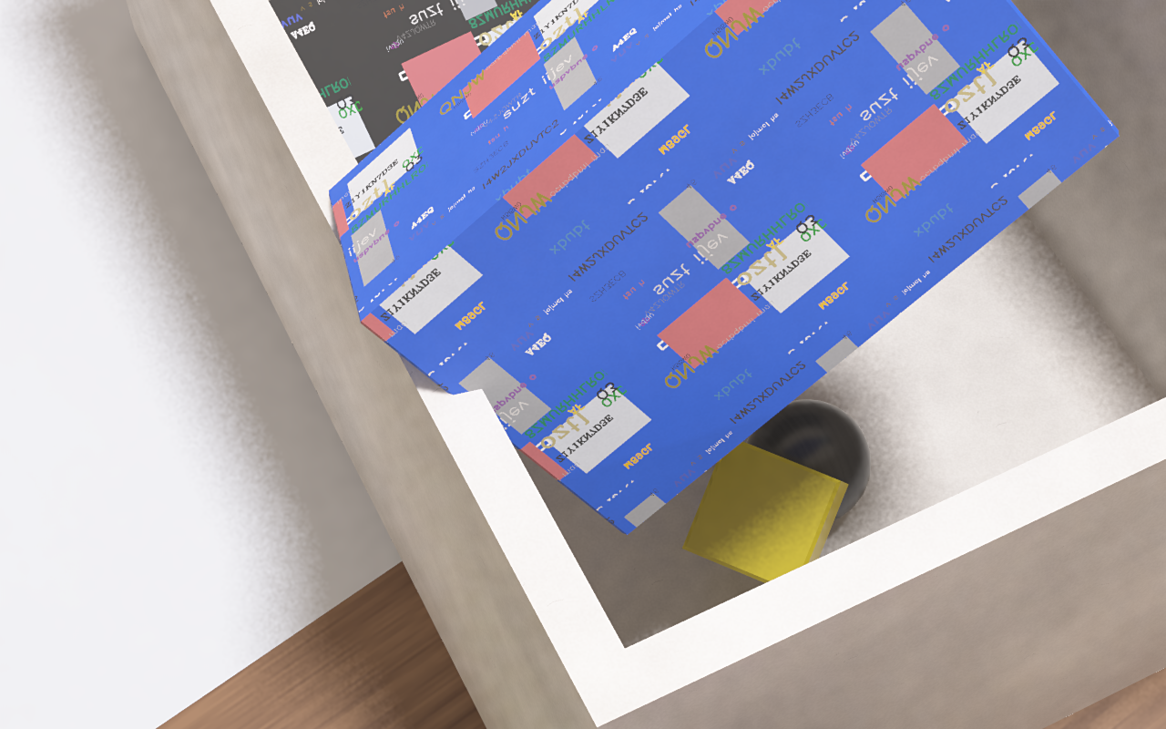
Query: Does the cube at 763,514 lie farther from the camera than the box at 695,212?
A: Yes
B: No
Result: A
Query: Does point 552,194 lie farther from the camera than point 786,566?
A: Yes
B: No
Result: B
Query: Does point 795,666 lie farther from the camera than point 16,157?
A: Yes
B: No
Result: B
